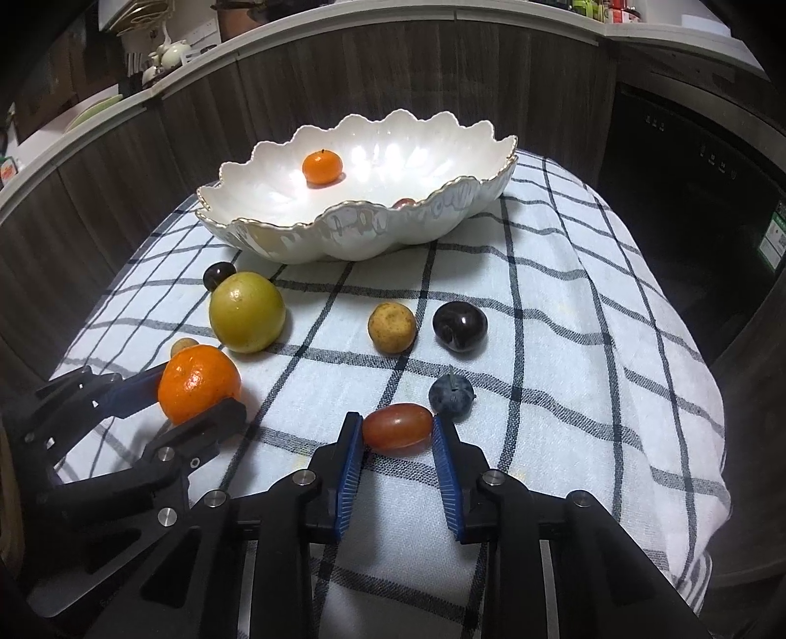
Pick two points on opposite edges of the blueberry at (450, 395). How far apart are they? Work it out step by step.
Physical span ≈ 2.1 cm
Opposite edges: (429, 388), (472, 404)
Apparent span = √((472 − 429)² + (404 − 388)²) = 46 px
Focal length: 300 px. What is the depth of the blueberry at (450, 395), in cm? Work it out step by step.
Distance = focal length × physical span ÷ apparent span = 300 × 2.1 ÷ 46 = 13.7 cm
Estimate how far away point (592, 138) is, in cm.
54.5
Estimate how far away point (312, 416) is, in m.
0.143
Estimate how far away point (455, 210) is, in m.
0.165
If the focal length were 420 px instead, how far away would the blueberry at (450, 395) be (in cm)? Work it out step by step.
Distance = focal length × physical span ÷ apparent span = 420 × 2.1 ÷ 46 = 19.2 cm
